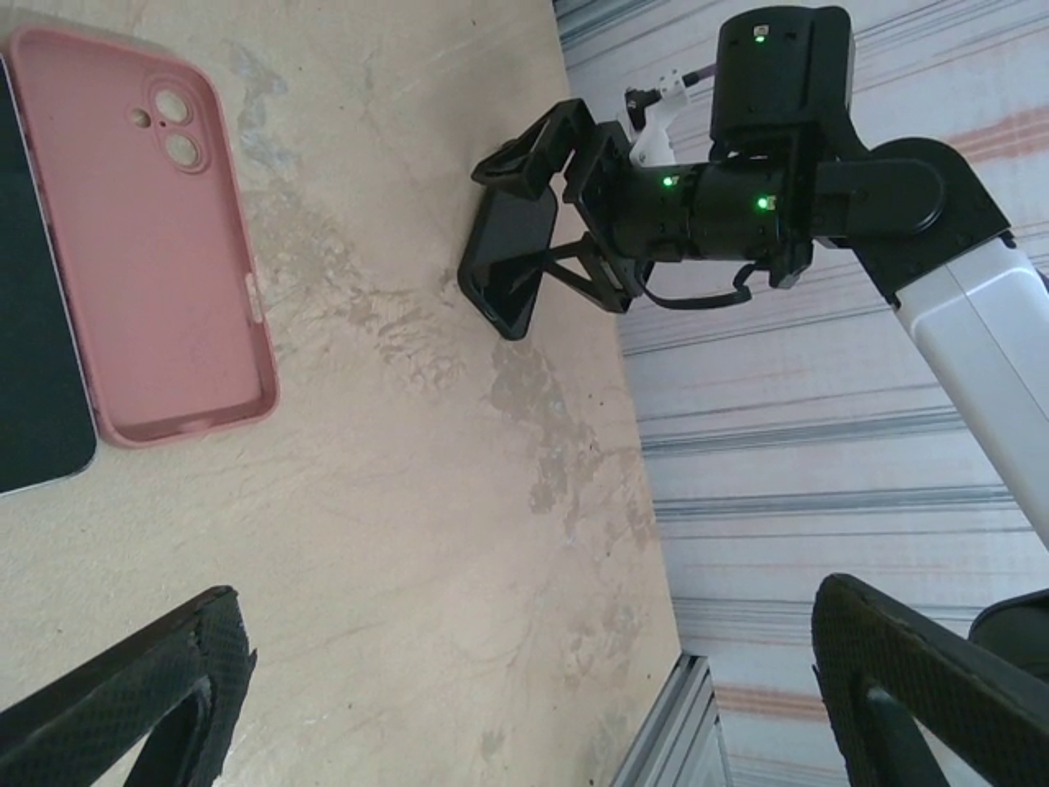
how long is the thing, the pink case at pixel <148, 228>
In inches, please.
Roughly 6.0 in.
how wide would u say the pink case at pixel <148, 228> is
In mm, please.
76 mm
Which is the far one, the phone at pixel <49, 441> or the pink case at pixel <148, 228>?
The pink case, by depth.
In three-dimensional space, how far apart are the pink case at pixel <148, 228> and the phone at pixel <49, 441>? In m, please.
That's roughly 0.091 m.
